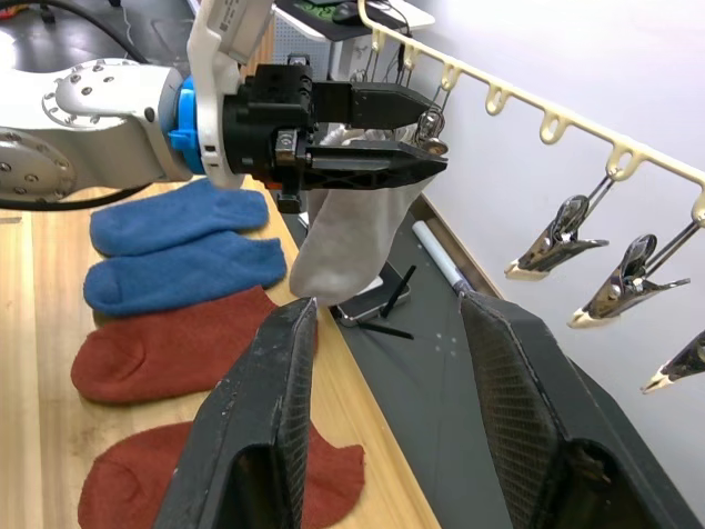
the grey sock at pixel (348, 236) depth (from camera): 33.8 centimetres.
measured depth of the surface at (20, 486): 28.1 centimetres.
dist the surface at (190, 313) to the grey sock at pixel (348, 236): 16.2 centimetres.
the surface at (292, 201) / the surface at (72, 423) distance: 23.6 centimetres.
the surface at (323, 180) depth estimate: 24.0 centimetres.
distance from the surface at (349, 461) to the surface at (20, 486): 22.0 centimetres.
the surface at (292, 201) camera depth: 24.9 centimetres.
